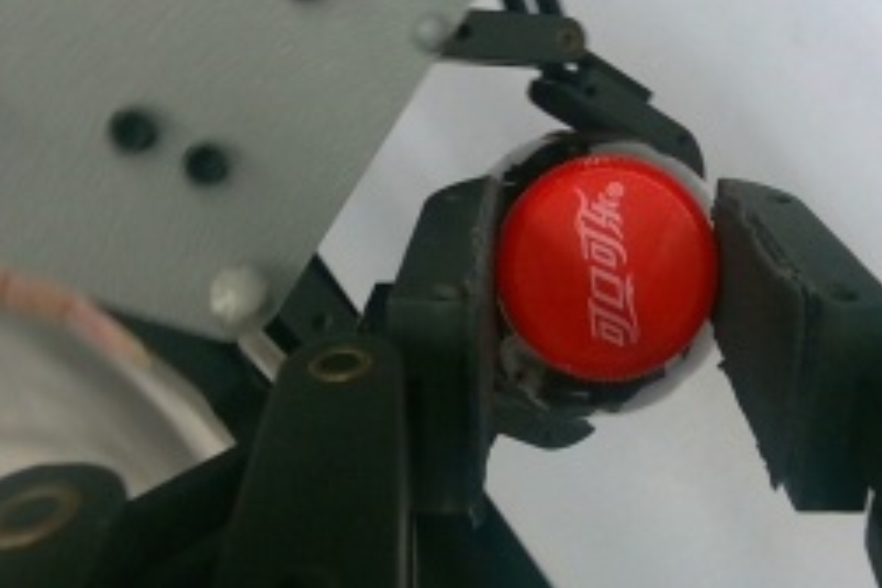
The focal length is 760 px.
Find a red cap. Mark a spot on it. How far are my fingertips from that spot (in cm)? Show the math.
Where the fingertips would meet: at (596, 253), depth: about 11.2 cm
Red cap: at (603, 267), depth: about 10.1 cm
Ahead = object depth - fingertip depth = 10.1 - 11.2 = -1.1 cm
Right of the fingertips: about 0.0 cm
Down from the fingertips: about 0.1 cm
Total distance = sqrt(ahead^2 + right^2 + down^2) = sqrt((-1.1)^2 + 0.0^2 + 0.1^2) = 1.1 cm
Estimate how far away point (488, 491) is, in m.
0.312
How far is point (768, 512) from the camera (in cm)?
30.6
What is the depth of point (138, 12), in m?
0.094
